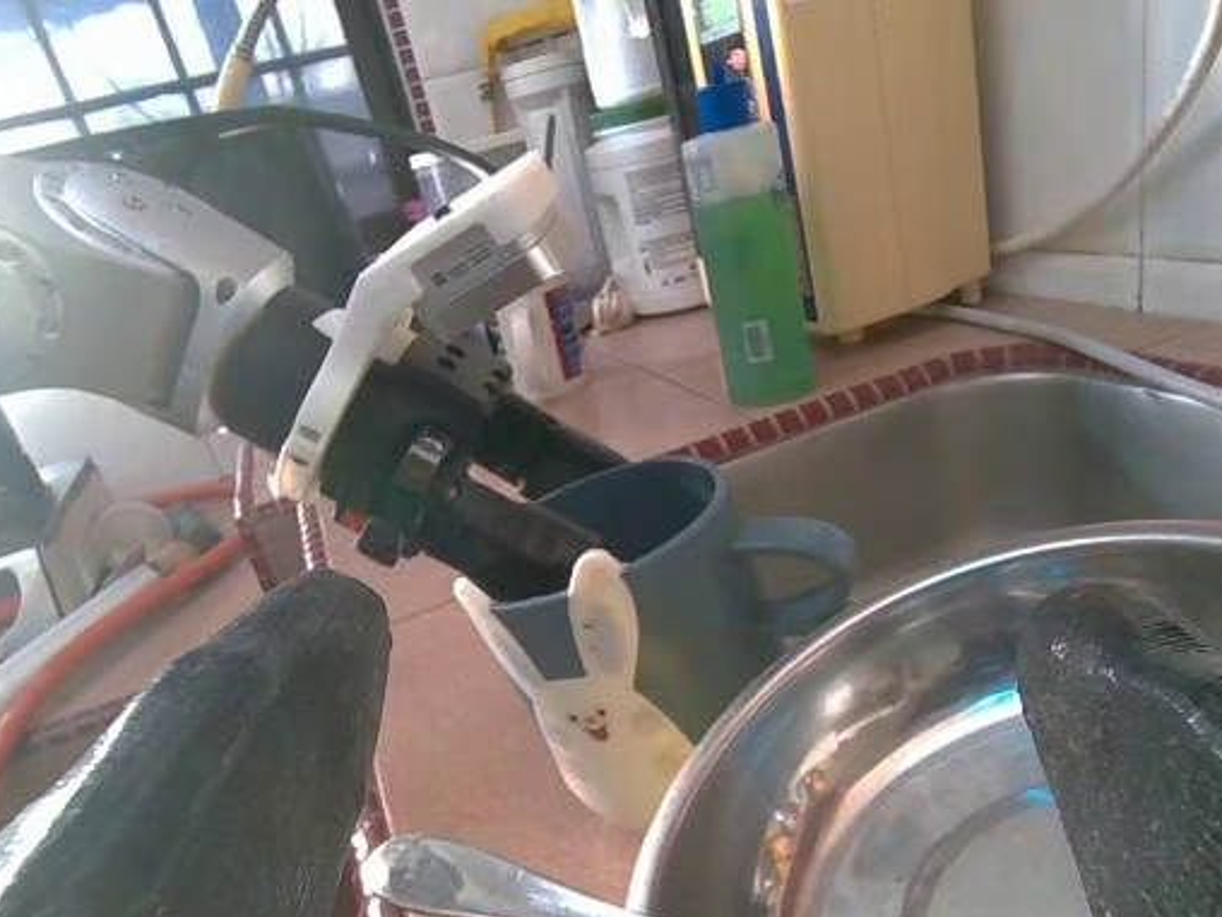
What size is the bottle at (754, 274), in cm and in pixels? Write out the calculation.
Actual size ≈ 19.7 cm
Edges: (716, 85), (779, 399)
Apparent size = √((779 - 716)² + (399 - 85)²) = 320 px
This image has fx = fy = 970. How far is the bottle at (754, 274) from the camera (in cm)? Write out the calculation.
Distance = focal length × actual size / apparent size = 970 × 19.7 / 320 = 59.7 cm
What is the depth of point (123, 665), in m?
0.775
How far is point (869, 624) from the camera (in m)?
0.213
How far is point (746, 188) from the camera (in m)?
0.596
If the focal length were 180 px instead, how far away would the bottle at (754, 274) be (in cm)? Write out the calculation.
Distance = focal length × actual size / apparent size = 180 × 19.7 / 320 = 11.1 cm
